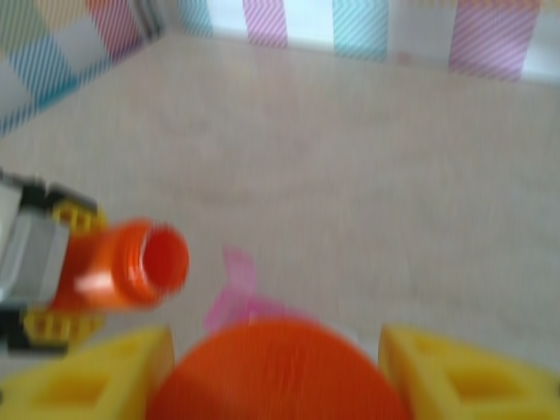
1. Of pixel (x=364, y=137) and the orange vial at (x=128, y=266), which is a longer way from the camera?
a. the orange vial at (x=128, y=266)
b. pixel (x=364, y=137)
b. pixel (x=364, y=137)
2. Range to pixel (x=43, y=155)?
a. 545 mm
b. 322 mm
a. 545 mm
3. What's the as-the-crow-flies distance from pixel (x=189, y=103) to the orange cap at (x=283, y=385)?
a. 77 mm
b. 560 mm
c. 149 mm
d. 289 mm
b. 560 mm
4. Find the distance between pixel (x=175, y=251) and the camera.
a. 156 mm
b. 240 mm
b. 240 mm
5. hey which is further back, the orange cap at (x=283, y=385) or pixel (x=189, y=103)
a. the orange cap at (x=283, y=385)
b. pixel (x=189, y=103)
b. pixel (x=189, y=103)
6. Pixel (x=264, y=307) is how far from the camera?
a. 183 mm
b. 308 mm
b. 308 mm
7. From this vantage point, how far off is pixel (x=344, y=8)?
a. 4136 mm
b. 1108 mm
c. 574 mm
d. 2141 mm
c. 574 mm
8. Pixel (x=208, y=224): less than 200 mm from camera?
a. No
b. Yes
a. No
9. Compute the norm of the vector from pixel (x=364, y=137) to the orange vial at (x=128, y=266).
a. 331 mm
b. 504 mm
a. 331 mm
